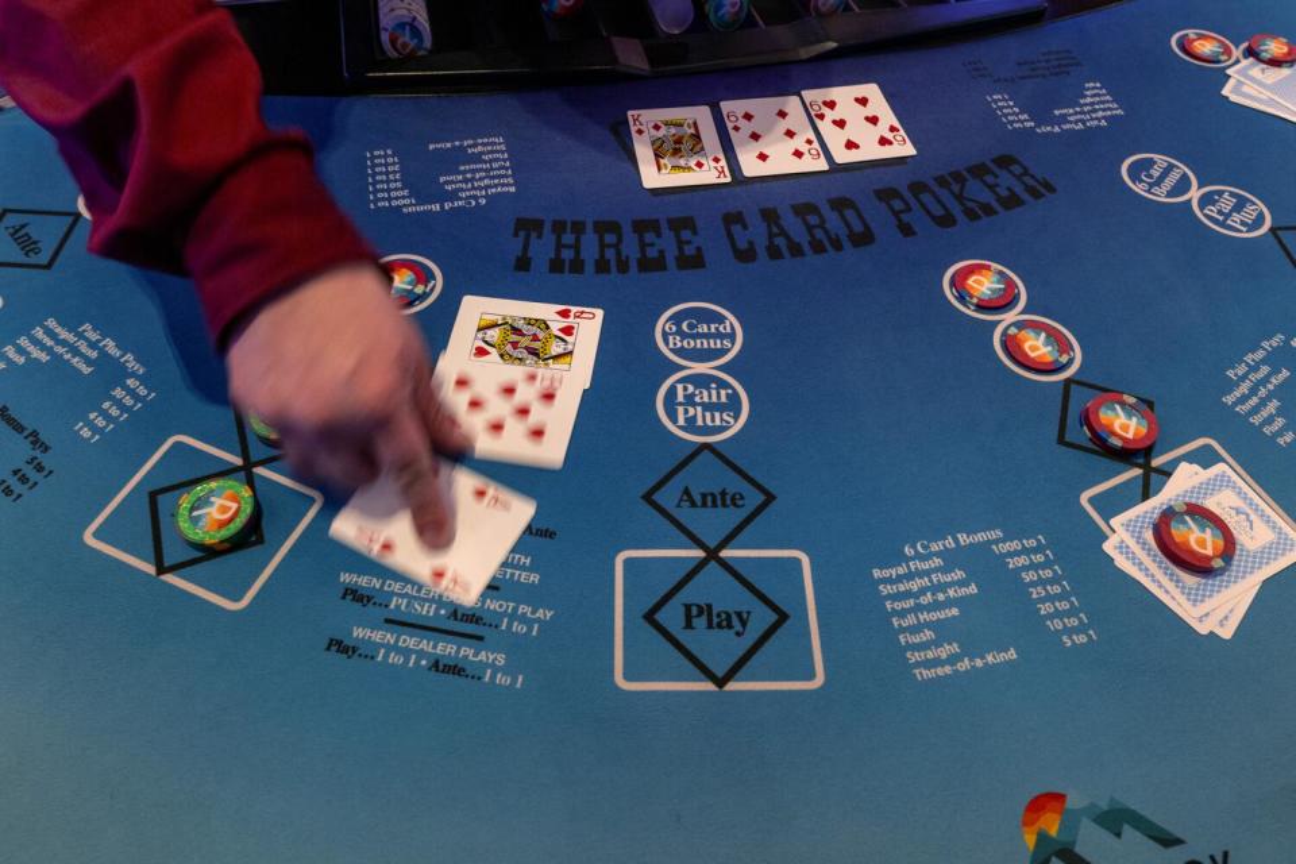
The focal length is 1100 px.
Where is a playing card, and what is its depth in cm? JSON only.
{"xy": [455, 560], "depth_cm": 49.3}
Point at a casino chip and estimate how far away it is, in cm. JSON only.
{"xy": [218, 515], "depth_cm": 49.7}
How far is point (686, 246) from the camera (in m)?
0.628
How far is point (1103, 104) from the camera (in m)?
0.725
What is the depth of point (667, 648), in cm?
47.6
